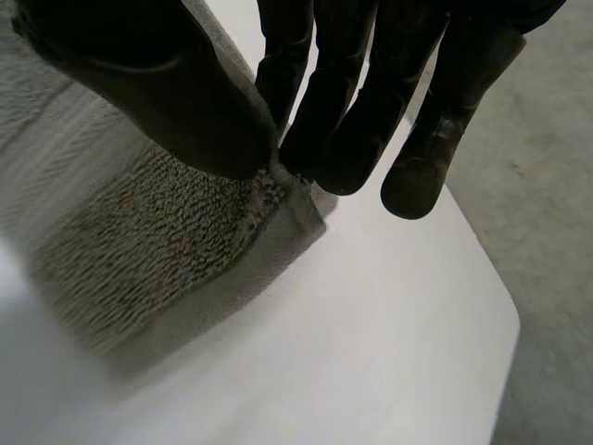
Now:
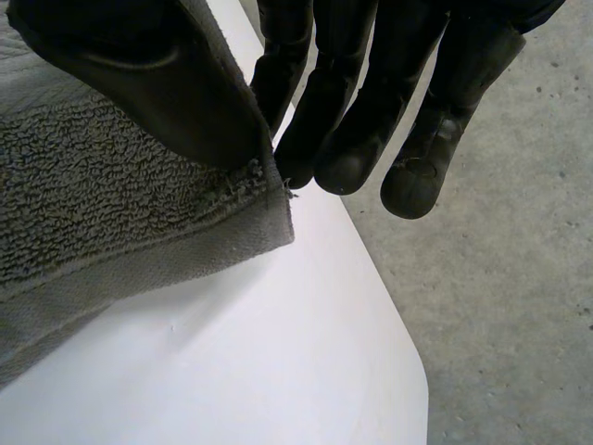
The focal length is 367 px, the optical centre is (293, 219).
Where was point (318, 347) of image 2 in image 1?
[422, 267]
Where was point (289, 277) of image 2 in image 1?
[402, 224]
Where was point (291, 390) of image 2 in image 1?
[405, 283]
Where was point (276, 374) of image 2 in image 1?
[396, 272]
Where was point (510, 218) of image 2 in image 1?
[589, 183]
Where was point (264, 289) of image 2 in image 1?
[386, 228]
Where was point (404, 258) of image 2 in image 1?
[496, 220]
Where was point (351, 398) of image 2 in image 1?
[446, 302]
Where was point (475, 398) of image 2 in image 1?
[567, 337]
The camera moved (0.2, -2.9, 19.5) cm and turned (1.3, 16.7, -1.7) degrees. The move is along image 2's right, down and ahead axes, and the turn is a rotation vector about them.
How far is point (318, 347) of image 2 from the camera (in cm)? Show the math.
In image 1: (422, 267)
Lens distortion: small
Corrected for the turn = (422, 267) rotated by (-1.3, -16.7, 1.7) degrees = (309, 275)
Parallax in y = 275 - 347 = -72 px
Pixels from centre = 275 - 219 = 56 px
Depth = (focal length * move down - pixels from centre * move ahead) / parallax = (367 * (-2.9) - 56 * 19.5) / (-72) = (-1064.3 - 1092) / (-72) = -2156.3 / (-72) = 29.9 cm
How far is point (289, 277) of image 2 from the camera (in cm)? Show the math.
In image 1: (402, 224)
Lens distortion: small
Corrected for the turn = (402, 224) rotated by (-1.3, -16.7, 1.7) degrees = (292, 234)
Parallax in y = 234 - 277 = -43 px
Pixels from centre = 234 - 219 = 15 px
Depth = (focal length * move down - pixels from centre * move ahead) / parallax = (367 * (-2.9) - 15 * 19.5) / (-43) = (-1064.3 - 292.5) / (-43) = -1356.8 / (-43) = 31.6 cm
